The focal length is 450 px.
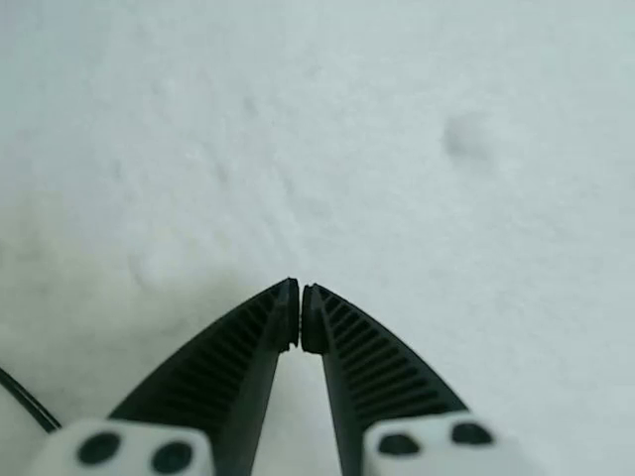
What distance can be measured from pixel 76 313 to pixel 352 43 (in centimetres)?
14.7

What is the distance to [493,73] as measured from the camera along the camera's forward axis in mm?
178

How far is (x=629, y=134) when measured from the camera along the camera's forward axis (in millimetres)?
173

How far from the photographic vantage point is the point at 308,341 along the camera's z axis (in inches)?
5.05

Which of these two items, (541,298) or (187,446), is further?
(541,298)

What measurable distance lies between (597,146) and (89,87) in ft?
0.649

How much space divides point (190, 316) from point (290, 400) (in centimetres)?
4.6

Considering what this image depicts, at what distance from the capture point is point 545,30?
0.181 metres

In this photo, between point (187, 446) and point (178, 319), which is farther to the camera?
point (178, 319)

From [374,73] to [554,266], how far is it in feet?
0.325

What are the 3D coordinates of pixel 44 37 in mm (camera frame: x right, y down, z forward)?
(-108, -79, 182)

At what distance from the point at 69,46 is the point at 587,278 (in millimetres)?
218

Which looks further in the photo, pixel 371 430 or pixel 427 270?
pixel 427 270

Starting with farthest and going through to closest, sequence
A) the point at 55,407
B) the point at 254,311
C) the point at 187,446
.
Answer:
the point at 55,407, the point at 254,311, the point at 187,446

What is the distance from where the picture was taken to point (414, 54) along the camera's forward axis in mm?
180

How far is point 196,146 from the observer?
0.569 feet

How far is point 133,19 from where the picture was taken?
183 millimetres

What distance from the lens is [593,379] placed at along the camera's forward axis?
0.158 meters

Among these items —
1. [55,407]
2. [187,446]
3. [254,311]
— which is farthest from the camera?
[55,407]

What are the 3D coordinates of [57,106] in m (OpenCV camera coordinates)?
(-0.099, -0.050, 0.177)

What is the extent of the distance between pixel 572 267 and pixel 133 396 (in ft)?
0.498

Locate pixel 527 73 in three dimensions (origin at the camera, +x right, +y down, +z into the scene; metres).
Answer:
(0.085, -0.063, 0.178)

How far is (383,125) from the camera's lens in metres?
0.175
